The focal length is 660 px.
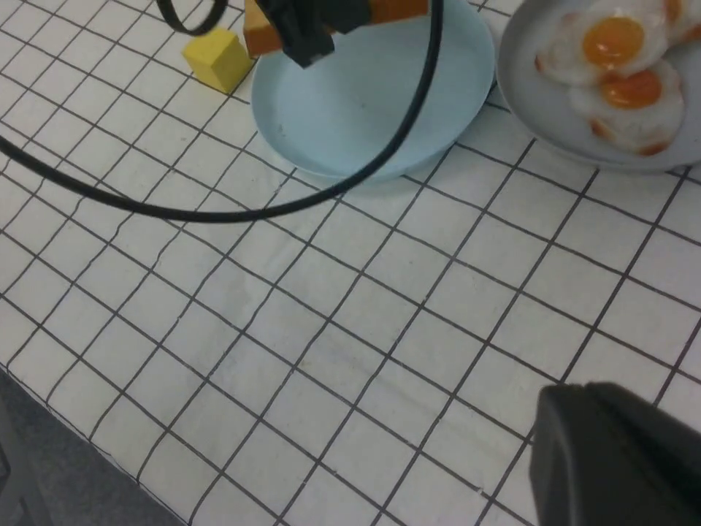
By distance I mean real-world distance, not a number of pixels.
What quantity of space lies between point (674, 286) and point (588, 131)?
0.122 meters

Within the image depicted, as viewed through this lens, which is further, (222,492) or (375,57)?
(375,57)

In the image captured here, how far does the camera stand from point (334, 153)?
501 millimetres

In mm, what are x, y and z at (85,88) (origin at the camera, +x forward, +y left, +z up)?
(598, 242, 159)

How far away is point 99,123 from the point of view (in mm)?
575

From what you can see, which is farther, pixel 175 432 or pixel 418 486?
pixel 175 432

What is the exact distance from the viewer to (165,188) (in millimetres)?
526

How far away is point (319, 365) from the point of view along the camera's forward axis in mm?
433

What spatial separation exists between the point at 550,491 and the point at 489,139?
1.370 feet

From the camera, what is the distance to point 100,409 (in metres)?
0.451

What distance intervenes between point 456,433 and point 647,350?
12.1 centimetres

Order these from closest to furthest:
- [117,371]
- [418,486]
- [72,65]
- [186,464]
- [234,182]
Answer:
1. [418,486]
2. [186,464]
3. [117,371]
4. [234,182]
5. [72,65]

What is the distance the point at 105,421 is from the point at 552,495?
1.363 ft

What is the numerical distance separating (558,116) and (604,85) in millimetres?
35

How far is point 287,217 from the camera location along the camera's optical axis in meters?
0.489

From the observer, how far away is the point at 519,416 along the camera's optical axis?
0.393 metres

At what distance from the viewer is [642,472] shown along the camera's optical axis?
3.43 inches

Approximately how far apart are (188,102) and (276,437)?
0.301 meters

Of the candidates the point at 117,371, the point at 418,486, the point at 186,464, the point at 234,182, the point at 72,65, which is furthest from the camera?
the point at 72,65

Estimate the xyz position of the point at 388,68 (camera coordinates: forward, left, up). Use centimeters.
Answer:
(52.4, -2.9, 15.2)

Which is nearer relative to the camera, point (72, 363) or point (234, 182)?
point (72, 363)

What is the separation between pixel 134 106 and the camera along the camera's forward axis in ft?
1.884

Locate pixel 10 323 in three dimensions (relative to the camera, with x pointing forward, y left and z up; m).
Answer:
(0.500, 0.262, -0.046)
